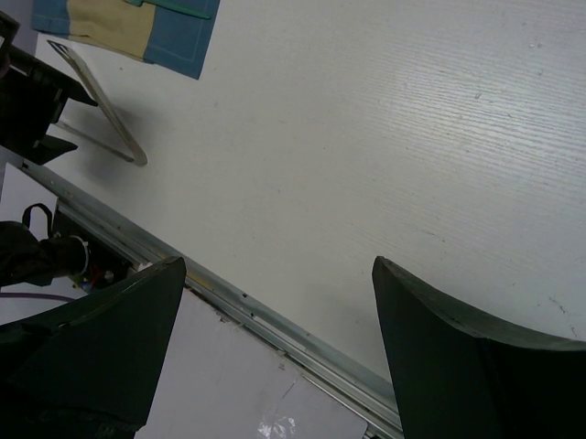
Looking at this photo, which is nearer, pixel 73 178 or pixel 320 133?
pixel 320 133

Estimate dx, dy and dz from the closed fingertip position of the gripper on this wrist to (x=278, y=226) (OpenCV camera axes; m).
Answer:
(-0.011, -0.015, 0.269)

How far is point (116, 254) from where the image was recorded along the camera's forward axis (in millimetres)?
552

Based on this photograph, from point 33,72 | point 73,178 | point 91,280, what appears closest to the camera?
point 33,72

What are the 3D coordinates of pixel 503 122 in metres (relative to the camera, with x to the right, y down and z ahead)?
(0.181, -0.089, 0.305)

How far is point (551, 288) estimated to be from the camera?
11.57 inches

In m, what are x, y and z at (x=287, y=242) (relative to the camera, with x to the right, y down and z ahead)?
(-0.007, 0.020, 0.414)

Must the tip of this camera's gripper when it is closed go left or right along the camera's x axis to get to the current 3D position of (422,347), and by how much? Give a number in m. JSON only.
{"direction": "right", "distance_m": 0.042}

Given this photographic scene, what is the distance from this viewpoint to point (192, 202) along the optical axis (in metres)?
0.48

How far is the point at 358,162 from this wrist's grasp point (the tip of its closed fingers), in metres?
0.24

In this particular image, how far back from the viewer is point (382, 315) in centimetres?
13.9

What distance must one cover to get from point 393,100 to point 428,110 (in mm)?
35

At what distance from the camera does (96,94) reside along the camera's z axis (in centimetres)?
56.6

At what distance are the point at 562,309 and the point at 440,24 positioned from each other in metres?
0.27

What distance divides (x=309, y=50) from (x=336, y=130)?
0.10m

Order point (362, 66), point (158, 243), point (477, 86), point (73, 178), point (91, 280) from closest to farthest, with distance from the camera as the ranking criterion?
point (477, 86), point (362, 66), point (158, 243), point (91, 280), point (73, 178)

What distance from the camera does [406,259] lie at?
0.35m

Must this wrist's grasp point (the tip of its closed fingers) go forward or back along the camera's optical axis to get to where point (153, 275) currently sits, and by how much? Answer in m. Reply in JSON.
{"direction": "back", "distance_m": 0.031}

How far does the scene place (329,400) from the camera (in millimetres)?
394

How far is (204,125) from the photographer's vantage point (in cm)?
46.5

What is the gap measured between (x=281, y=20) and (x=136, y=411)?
41.6 centimetres

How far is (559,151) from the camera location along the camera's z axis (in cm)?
28.7

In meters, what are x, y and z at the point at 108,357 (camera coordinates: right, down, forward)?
(-0.046, 0.033, 0.089)

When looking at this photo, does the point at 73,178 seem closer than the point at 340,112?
No

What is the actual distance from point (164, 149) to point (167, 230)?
115mm

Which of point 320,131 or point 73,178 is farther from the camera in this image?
point 73,178

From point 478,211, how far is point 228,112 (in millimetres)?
305
